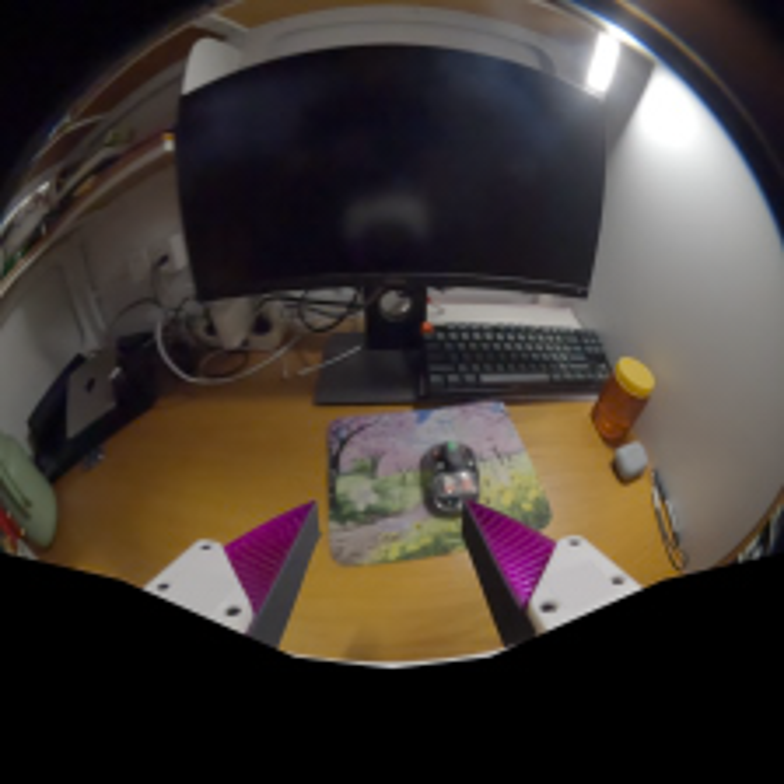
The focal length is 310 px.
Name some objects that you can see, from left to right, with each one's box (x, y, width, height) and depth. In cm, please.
1. floral mouse pad: [329, 402, 224, 162]; 33.5 cm
2. black computer mouse: [420, 441, 60, 73]; 33.9 cm
3. black keyboard: [424, 322, 185, 77]; 45.1 cm
4. orange pill bottle: [592, 357, 62, 87]; 34.5 cm

